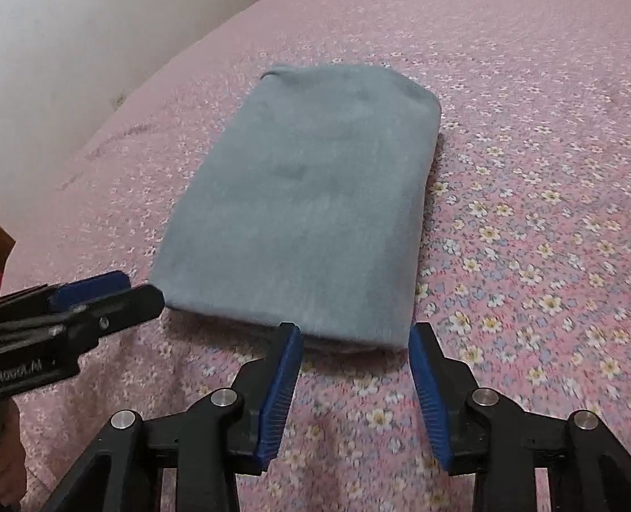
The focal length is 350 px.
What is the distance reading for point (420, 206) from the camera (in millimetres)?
165

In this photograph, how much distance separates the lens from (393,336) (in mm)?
140

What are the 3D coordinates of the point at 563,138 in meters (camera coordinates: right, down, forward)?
(0.168, -0.081, 0.181)

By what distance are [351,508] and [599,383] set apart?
12.3 centimetres

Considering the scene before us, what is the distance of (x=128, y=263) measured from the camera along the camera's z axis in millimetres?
245

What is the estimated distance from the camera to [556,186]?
0.542ft

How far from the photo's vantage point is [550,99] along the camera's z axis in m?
0.205

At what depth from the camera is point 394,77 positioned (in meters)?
0.202

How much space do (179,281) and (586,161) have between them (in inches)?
10.20

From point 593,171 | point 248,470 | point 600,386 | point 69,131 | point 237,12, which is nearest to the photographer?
point 248,470

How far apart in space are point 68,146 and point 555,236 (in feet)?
5.645

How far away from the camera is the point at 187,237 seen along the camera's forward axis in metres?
0.188

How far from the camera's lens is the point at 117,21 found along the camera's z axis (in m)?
1.229

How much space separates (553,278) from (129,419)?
182 millimetres

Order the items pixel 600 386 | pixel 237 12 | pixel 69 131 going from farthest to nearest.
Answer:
pixel 237 12 → pixel 69 131 → pixel 600 386

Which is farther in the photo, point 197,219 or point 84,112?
point 84,112

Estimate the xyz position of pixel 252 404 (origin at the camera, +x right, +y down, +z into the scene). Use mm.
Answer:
(-16, 37, 80)

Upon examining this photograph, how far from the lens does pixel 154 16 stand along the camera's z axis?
141.0cm

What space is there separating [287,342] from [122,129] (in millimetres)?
520

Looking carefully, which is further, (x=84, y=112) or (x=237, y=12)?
(x=237, y=12)

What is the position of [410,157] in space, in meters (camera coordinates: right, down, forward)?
(0.049, -0.052, 0.172)

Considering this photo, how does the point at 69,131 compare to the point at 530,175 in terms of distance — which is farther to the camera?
the point at 69,131

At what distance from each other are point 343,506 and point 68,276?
0.305m
